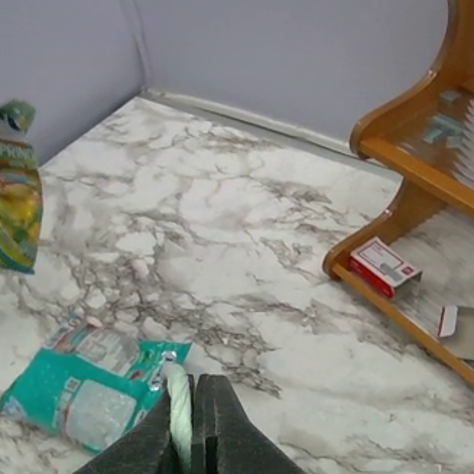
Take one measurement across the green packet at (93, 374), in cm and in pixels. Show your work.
True size ≈ 11.6 cm
Edge pixels: (68, 438), (111, 329)
Size in pixels = √((111 − 68)² + (438 − 329)²) = 117 px
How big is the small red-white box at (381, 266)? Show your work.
True size ≈ 7.0 cm
Edge pixels: (357, 248), (411, 289)
Size in pixels = √((411 − 357)² + (289 − 248)²) = 68 px
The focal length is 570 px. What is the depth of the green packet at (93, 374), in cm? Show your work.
Depth = focal length × true size / size in pixels = 570 × 11.6 / 117 = 56.5 cm
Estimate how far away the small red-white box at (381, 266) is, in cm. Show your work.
Depth = focal length × true size / size in pixels = 570 × 7.0 / 68 = 58.7 cm
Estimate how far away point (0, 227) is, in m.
0.461
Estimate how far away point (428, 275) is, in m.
0.598
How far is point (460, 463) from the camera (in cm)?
47.1
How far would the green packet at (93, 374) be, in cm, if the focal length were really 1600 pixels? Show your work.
Depth = focal length × true size / size in pixels = 1600 × 11.6 / 117 = 158.6 cm
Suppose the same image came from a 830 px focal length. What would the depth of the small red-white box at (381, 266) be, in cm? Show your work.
Depth = focal length × true size / size in pixels = 830 × 7.0 / 68 = 85.4 cm
